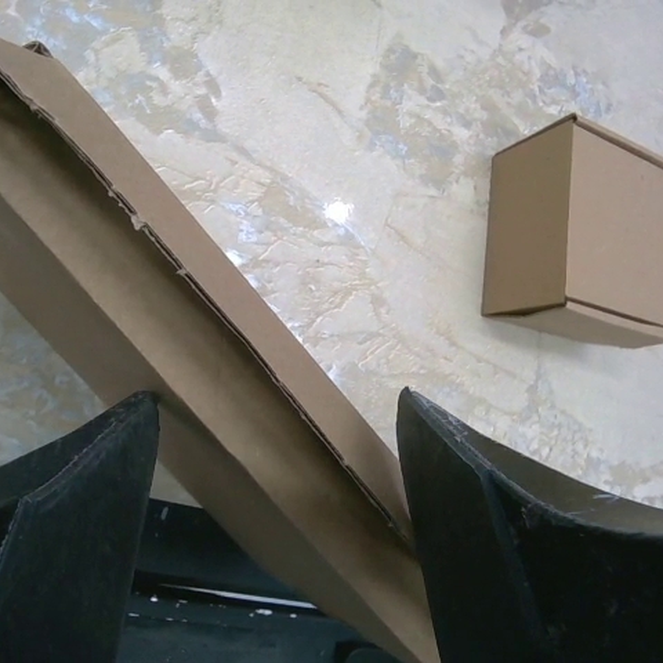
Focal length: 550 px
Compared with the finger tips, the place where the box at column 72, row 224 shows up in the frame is higher.
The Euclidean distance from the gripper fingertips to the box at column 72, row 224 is 6.9 cm.
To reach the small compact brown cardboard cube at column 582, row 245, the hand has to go right.
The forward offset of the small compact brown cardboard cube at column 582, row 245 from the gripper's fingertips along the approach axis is 15.1 cm.
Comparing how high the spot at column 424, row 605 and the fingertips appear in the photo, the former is lower.
